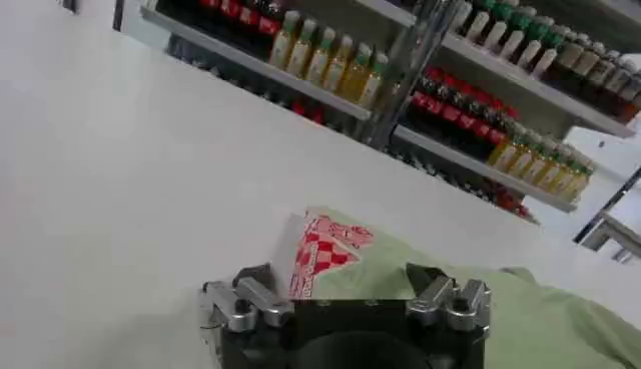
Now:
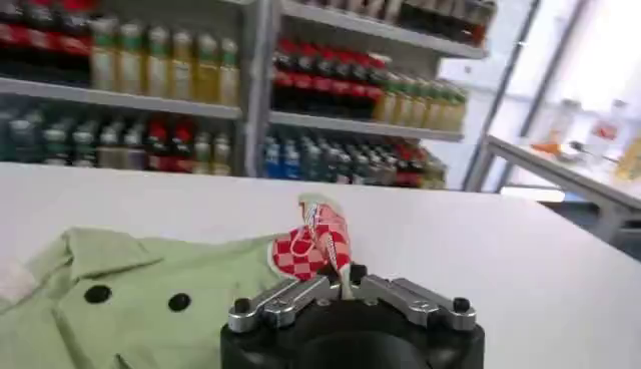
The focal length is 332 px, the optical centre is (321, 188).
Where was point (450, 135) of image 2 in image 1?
[560, 203]
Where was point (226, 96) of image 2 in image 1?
[364, 99]
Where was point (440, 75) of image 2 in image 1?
[567, 141]
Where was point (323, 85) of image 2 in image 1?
[451, 115]
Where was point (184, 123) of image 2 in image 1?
[319, 110]
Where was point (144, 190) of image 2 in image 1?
[331, 140]
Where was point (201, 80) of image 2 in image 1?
[347, 80]
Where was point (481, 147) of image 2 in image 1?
[592, 225]
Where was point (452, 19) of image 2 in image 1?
[602, 89]
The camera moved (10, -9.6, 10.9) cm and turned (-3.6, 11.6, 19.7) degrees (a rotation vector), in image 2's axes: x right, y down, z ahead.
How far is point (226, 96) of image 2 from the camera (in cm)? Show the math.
In image 1: (364, 99)
Lens distortion: small
With the camera's turn undone = (364, 99) rotated by (3.6, -11.6, -19.7) degrees = (261, 78)
Shift in x = 261 − 226 = 35 px
Pixels from centre = 261 − 321 = -60 px
Depth = (focal length × move right − pixels from centre × move ahead) ÷ shift = (332 × 10 − (-60) × 10.9) ÷ 35 = (3320 − (-654)) ÷ 35 = 3974 ÷ 35 = 113.5 cm
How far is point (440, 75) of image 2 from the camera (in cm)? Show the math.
In image 1: (567, 141)
Lens distortion: small
With the camera's turn undone = (567, 141) rotated by (3.6, -11.6, -19.7) degrees = (450, 64)
Shift in y = 64 − 75 = -11 px
Pixels from centre = 64 − 188 = -124 px
Depth = (focal length × move down − pixels from centre × move ahead) ÷ shift = (332 × (-9.6) − (-124) × 10.9) ÷ (-11) = (-3187.2 − (-1351.6)) ÷ (-11) = -1835.6 ÷ (-11) = 166.9 cm
